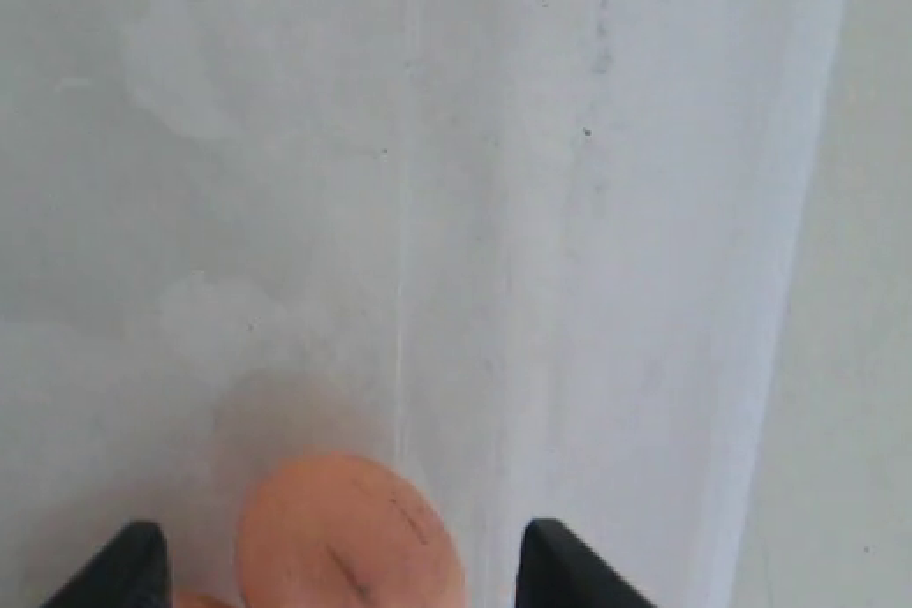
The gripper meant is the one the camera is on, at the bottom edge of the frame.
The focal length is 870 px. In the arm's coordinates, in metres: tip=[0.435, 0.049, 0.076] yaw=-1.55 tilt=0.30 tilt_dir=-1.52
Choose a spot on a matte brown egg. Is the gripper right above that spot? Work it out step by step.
Matte brown egg: pixel (351, 577)
Spot straight below the gripper: (243, 377)
Gap right in the picture ≈ 0.012 m
Gap up in the picture ≈ -0.025 m
Picture right, in the arm's axes = (cos(yaw), sin(yaw)) = (cos(-1.55), sin(-1.55)) = (0.021, -1.000)
Picture up, in the arm's axes = (-sin(yaw), cos(yaw)) = (1.000, 0.021)
Move = gap right × picture right + gap up × picture up = 0.012 × (0.021, -1.000) + (-0.025) × (1.000, 0.021) = (-0.025, -0.013) m
Goal = tip + move = (0.435, 0.049) + (-0.025, -0.013) = (0.410, 0.036) m
Distance to move = √((-0.025)² + (-0.013)²) = 0.028 m
Lined up (within 0.02 m)? 0.028 ≥ 0.02, so no
